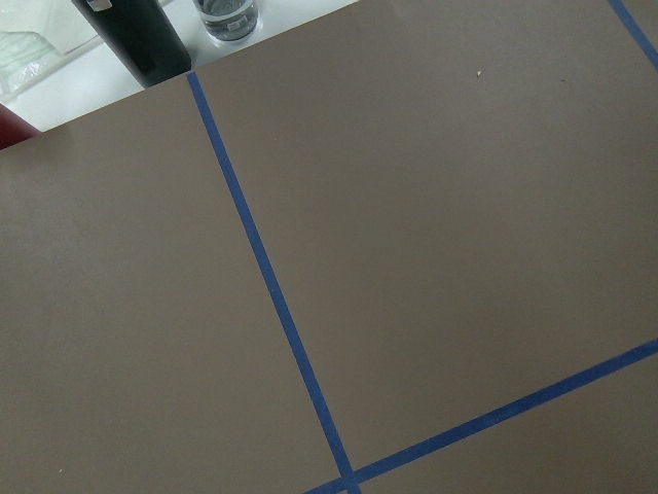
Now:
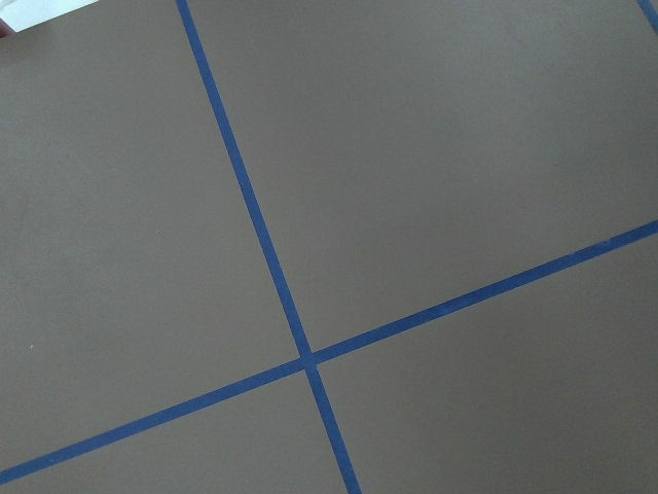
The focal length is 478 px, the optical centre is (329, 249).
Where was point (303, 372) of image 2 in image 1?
[345, 492]
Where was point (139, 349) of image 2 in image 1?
[171, 471]
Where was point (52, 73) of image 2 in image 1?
[72, 177]
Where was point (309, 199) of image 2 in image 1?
[342, 303]
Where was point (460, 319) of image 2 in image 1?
[506, 430]
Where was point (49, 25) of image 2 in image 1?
[68, 126]
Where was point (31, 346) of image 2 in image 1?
[58, 469]
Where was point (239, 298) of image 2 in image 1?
[273, 413]
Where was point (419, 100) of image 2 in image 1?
[450, 195]
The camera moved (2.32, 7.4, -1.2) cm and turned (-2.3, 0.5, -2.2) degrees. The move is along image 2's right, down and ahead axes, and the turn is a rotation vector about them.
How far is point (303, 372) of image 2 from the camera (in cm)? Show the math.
In image 1: (345, 492)
Lens distortion: small
With the camera's turn undone = (345, 492) rotated by (2.3, -0.5, 2.2) degrees = (332, 469)
Shift in y = 469 − 372 = 97 px
Pixels from centre = 469 − 249 = 220 px
Depth = (focal length × move down − pixels from centre × move ahead) / shift = (478 × 7.4 − 220 × (-1.2)) / 97 = (3537.2 − (-264)) / 97 = 3801.2 / 97 = 39.2 cm
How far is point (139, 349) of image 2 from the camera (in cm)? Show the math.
In image 1: (171, 471)
Lens distortion: small
With the camera's turn undone = (171, 471) rotated by (2.3, -0.5, 2.2) degrees = (161, 443)
Shift in y = 443 − 349 = 94 px
Pixels from centre = 443 − 249 = 194 px
Depth = (focal length × move down − pixels from centre × move ahead) / shift = (478 × 7.4 − 194 × (-1.2)) / 94 = (3537.2 − (-232.8)) / 94 = 3770 / 94 = 40.1 cm
